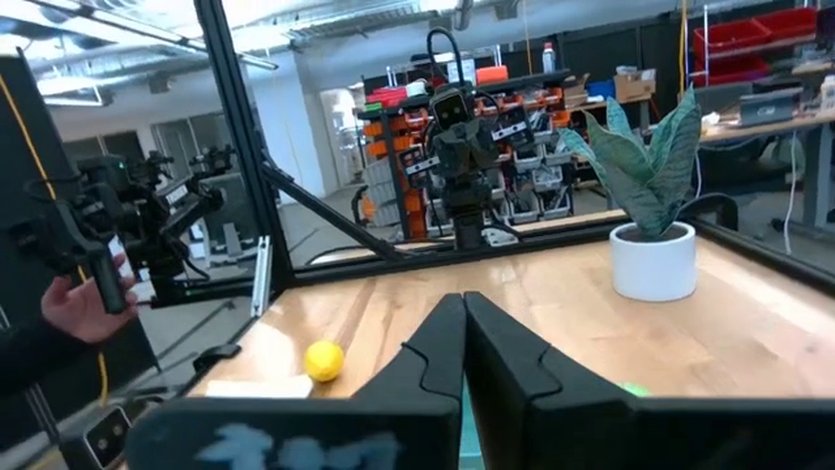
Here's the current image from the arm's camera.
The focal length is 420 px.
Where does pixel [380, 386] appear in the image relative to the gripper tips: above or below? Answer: Below
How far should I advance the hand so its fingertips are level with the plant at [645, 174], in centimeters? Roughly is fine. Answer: 36 cm
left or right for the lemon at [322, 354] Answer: Left
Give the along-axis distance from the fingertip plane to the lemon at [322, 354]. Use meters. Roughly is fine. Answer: 0.29 m
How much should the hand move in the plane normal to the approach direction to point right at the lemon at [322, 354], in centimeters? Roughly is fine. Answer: Left: 12 cm, then down: 22 cm
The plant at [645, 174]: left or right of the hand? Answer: Right
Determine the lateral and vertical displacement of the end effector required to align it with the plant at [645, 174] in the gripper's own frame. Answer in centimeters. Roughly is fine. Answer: Right: 24 cm, then down: 4 cm
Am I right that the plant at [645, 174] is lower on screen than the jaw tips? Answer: No
